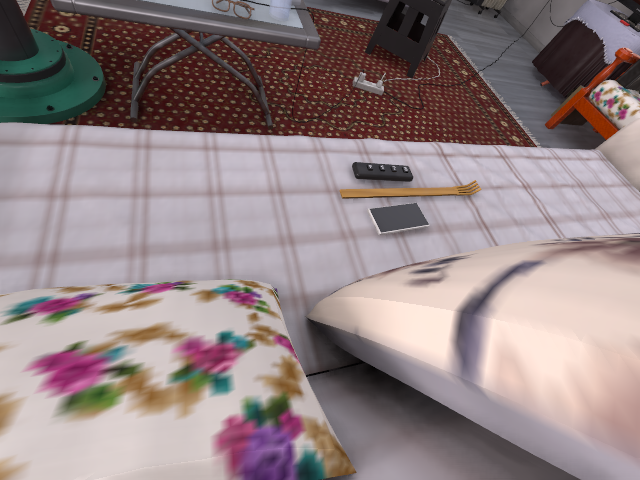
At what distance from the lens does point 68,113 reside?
3.956 ft

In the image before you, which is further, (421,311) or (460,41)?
(460,41)

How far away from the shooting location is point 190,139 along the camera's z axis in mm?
710

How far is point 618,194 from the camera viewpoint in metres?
1.11

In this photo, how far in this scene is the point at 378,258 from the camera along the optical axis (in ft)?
2.20

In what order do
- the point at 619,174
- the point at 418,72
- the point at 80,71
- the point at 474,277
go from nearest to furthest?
the point at 474,277, the point at 619,174, the point at 80,71, the point at 418,72

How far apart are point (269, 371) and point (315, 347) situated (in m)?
0.26

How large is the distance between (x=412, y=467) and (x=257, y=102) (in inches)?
65.17

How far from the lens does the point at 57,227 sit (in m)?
0.53

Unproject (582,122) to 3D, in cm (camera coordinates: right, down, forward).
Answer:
(213.8, -95.7, 249.3)

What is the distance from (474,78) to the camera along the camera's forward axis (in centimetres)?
245.7

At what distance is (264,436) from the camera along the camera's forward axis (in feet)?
0.79

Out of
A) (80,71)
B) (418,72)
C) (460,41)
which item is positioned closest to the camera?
(80,71)

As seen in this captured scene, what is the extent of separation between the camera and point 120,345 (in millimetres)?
291

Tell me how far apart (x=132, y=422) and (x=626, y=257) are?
0.38m

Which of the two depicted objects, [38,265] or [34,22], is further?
[34,22]

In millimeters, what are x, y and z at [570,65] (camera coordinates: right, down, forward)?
(2071, -1443, 2531)

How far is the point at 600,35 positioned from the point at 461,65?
0.99 meters

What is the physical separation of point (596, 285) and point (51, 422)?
38.3 cm

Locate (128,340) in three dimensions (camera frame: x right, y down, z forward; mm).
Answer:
(-187, 98, 298)

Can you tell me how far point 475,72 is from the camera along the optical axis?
99.44 inches

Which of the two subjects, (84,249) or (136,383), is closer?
(136,383)

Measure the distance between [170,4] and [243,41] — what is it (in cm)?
107.7
